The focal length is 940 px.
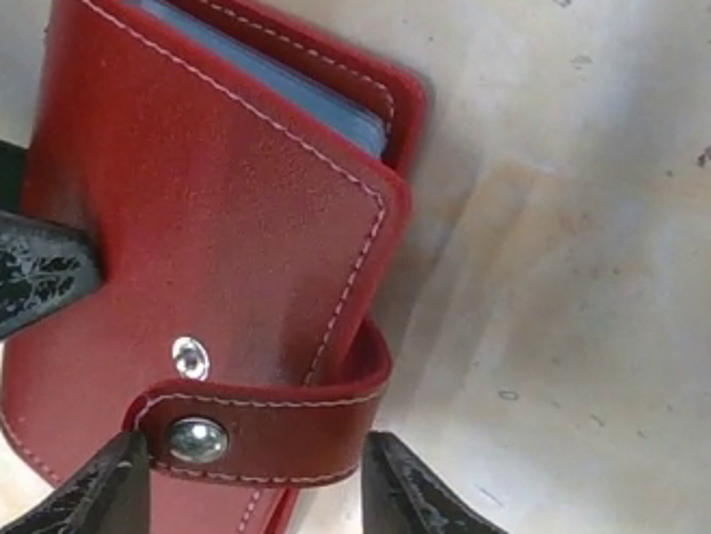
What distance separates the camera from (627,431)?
5.67 inches

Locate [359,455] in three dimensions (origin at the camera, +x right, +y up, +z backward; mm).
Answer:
(0, -31, -152)

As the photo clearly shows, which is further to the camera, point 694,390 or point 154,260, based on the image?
point 154,260

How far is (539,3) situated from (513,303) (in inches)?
1.76

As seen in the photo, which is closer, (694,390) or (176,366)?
(694,390)

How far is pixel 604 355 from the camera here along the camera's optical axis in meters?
0.14

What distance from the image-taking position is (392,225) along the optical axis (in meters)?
0.14

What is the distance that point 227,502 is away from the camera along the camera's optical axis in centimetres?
16.9

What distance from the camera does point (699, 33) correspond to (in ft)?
0.41

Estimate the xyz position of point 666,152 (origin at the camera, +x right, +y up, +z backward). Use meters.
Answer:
(0.041, 0.015, -0.130)

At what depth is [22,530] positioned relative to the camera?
0.315 feet

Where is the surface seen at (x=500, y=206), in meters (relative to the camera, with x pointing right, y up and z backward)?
(0.022, 0.009, -0.145)

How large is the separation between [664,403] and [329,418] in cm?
4.9

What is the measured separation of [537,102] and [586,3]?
0.01 meters

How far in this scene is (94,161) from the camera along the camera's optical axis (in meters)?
0.16

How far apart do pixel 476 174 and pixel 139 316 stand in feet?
0.22

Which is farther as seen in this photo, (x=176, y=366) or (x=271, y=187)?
(x=176, y=366)

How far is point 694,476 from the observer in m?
0.14

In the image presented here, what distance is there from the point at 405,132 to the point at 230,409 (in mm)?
50

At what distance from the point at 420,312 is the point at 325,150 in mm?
36

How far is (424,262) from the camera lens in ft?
0.51
